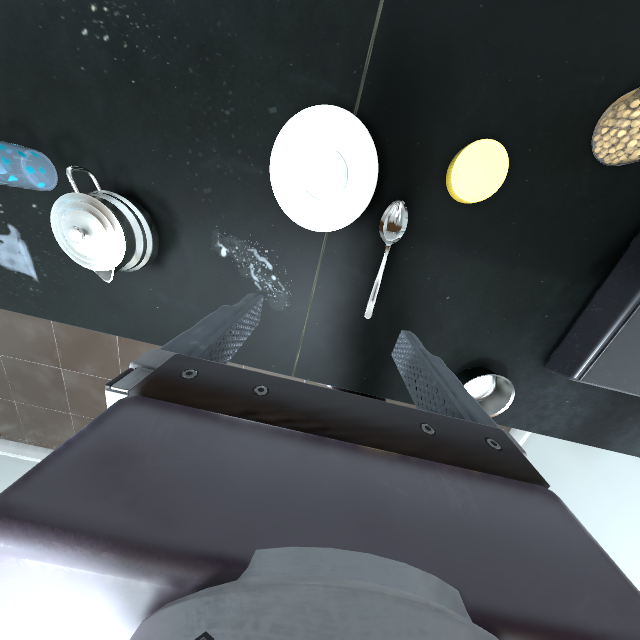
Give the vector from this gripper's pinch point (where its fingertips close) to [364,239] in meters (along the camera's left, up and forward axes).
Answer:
(-0.063, 0.132, 0.181)

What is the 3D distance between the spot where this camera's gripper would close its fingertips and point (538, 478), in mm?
139

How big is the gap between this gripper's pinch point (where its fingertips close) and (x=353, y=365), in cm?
28.4

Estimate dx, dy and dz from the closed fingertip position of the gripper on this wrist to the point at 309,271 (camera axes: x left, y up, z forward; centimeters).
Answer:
(2.5, 8.6, 20.3)

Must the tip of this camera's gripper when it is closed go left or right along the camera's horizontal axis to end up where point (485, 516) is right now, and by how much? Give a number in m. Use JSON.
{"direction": "right", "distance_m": 0.026}

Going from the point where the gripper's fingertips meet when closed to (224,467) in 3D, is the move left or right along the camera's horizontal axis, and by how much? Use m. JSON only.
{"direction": "left", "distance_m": 0.026}

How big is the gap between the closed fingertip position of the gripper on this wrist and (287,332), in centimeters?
25.6

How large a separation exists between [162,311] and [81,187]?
0.216 metres

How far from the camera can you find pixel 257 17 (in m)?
0.281

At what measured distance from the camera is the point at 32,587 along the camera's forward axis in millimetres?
34

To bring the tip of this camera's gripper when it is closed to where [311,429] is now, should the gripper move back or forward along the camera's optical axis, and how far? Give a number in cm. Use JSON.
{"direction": "back", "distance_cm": 12.7}

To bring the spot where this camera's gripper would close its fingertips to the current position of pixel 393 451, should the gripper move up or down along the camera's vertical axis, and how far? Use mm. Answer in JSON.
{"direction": "down", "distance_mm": 28}

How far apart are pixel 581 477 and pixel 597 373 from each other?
1381 mm

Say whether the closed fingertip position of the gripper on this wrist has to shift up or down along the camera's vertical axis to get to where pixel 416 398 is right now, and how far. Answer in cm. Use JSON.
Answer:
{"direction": "down", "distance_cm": 4.1}

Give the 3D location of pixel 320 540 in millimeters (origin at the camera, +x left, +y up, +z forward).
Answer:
(0, -36, 37)

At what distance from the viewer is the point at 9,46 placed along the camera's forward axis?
302 millimetres

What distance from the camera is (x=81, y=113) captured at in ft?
1.063

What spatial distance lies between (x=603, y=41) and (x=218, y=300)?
2.006ft

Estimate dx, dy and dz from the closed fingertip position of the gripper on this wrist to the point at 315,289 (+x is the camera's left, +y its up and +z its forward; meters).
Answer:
(0.015, 0.057, 0.214)

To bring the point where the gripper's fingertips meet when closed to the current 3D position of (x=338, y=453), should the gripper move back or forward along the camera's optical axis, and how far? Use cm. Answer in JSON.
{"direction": "back", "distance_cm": 13.3}
